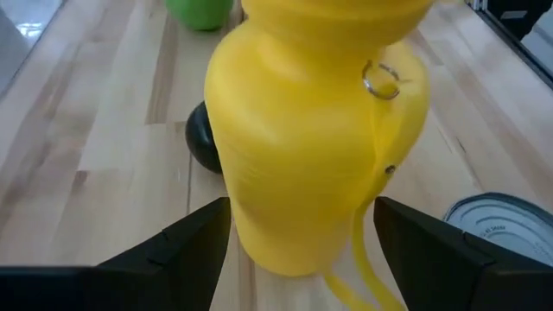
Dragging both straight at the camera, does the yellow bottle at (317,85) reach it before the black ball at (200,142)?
Yes.

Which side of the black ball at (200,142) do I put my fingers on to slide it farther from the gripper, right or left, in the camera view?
Right.

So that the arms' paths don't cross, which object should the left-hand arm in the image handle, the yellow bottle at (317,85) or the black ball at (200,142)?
The black ball.

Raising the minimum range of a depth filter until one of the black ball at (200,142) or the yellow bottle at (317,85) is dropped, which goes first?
The yellow bottle.

